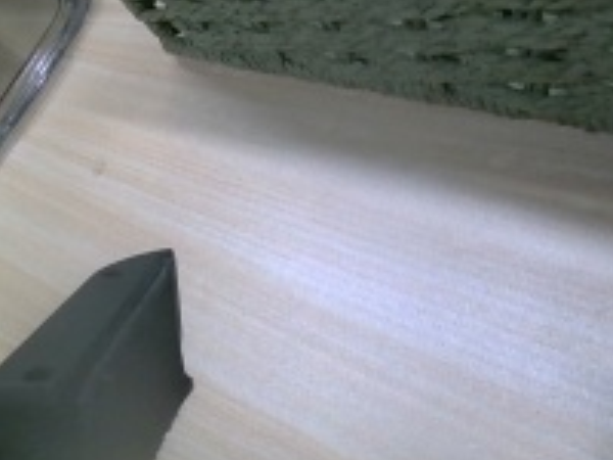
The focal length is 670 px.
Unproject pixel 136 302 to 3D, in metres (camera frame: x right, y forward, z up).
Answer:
(-0.021, 0.086, -0.009)

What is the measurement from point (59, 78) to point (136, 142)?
0.066 m

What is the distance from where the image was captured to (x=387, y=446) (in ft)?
0.464

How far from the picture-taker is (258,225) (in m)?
0.187

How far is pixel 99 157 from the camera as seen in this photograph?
237 millimetres

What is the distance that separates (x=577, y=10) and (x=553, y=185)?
0.042m

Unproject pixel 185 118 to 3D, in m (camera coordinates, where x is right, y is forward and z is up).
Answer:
(-0.039, 0.224, 0.037)

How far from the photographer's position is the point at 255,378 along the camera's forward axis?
6.51 inches

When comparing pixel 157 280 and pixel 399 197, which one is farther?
pixel 399 197

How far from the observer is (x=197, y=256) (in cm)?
19.3

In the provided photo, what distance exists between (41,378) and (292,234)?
0.114m

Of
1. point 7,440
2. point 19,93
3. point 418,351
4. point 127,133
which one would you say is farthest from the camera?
point 19,93

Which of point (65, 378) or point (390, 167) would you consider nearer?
point (65, 378)

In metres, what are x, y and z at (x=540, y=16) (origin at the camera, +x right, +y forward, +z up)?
(0.046, 0.128, 0.041)

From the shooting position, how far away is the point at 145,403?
8.8cm

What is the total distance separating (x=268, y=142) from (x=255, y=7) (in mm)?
39

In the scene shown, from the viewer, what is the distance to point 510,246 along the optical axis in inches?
5.81

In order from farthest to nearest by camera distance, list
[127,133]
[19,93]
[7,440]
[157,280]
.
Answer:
1. [19,93]
2. [127,133]
3. [157,280]
4. [7,440]

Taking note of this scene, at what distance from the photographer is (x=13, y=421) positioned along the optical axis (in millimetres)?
68

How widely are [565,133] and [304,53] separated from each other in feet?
0.248

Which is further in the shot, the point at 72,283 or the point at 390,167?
the point at 72,283

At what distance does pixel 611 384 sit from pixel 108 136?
18.4 centimetres

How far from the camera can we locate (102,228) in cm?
21.9
